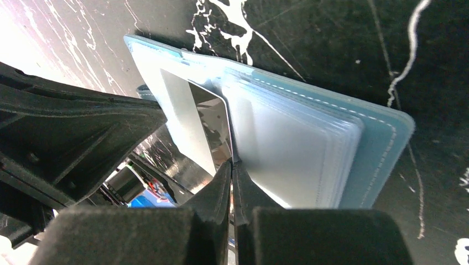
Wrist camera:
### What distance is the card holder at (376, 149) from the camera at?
~3.1 inches.

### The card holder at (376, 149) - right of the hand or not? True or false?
True.

